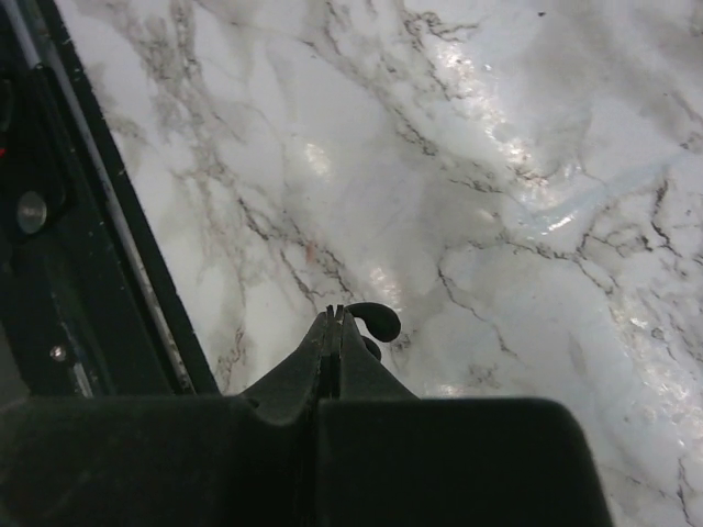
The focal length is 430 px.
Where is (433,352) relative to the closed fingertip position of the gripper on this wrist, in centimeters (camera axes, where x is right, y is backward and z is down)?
(4.4, -5.9, 2.2)

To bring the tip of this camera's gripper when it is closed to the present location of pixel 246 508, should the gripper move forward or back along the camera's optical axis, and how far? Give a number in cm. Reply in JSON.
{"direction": "back", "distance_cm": 10.7}

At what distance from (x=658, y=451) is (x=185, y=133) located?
290 mm

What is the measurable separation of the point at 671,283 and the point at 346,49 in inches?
7.31

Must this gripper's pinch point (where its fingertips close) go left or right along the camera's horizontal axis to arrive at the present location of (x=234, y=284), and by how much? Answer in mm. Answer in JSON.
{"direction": "left", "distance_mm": 63}

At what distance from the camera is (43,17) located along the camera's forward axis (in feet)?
1.002

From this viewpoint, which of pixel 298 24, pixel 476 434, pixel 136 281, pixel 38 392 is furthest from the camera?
pixel 38 392

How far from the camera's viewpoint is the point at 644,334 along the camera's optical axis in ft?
0.579

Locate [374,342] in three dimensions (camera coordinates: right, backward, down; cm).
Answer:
(1.0, -21.7, 3.8)

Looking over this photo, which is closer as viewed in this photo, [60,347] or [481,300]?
[481,300]

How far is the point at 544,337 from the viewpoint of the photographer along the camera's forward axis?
19.0 centimetres

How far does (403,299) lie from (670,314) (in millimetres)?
112

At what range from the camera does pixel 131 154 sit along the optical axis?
277 millimetres

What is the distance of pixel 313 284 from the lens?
0.231m

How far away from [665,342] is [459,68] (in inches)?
5.86

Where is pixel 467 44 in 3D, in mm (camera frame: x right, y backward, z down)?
(53, -201, -104)

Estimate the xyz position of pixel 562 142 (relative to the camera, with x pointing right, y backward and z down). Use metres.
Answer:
(0.091, -0.187, -0.054)

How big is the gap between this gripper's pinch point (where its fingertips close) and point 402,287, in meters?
0.071

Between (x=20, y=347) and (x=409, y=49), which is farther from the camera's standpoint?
(x=20, y=347)

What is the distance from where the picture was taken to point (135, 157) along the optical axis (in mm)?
276

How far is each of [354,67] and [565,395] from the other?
7.37 inches

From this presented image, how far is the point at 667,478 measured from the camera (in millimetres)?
174

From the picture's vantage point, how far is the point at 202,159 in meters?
0.257

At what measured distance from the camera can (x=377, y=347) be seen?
0.216 metres

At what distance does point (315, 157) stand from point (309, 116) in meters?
0.023

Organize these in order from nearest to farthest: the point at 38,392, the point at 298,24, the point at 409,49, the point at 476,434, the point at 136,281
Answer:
the point at 476,434, the point at 409,49, the point at 298,24, the point at 136,281, the point at 38,392

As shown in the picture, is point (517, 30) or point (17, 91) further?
point (17, 91)
